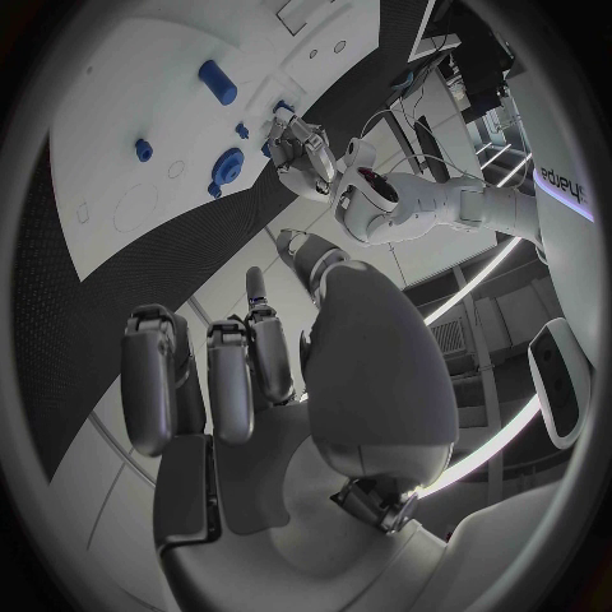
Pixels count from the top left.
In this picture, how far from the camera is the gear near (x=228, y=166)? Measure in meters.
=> around 0.230m
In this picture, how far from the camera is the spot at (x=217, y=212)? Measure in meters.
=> around 0.377m
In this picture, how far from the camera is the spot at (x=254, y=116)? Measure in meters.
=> around 0.187m
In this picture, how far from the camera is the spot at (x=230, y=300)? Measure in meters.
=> around 1.356m
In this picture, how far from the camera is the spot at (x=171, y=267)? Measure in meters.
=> around 0.368m
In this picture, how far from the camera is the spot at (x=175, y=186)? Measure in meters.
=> around 0.181m
